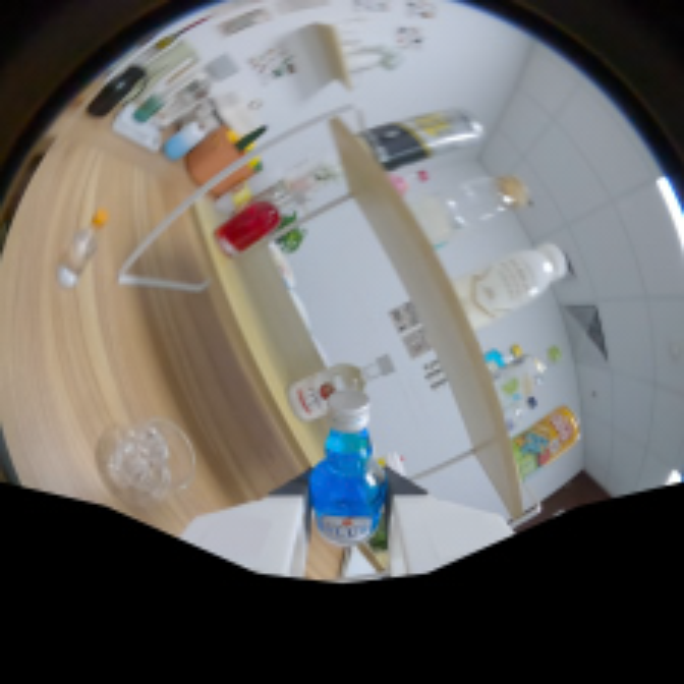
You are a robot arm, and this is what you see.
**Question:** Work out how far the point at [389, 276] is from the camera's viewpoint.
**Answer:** The point at [389, 276] sits about 1.989m away.

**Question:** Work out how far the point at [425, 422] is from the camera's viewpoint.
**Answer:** The point at [425, 422] sits about 2.034m away.

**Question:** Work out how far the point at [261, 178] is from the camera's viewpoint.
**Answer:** The point at [261, 178] sits about 0.636m away.

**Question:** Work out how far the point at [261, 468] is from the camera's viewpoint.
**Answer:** The point at [261, 468] sits about 0.382m away.

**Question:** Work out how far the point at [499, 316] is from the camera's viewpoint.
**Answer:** The point at [499, 316] sits about 0.212m away.

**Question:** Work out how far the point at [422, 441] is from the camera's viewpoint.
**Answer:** The point at [422, 441] sits about 2.049m away.

